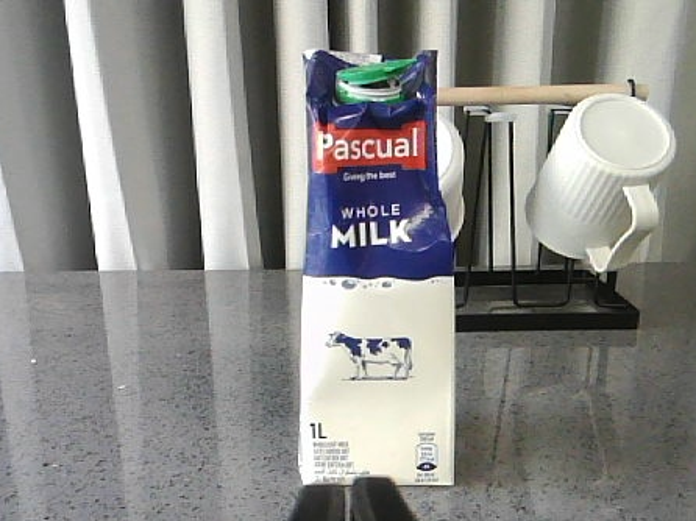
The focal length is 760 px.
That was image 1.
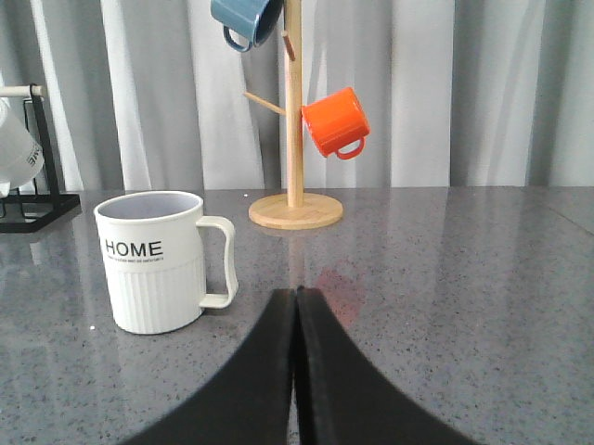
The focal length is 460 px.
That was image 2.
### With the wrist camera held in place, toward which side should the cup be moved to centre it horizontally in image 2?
right

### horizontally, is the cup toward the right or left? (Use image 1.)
right

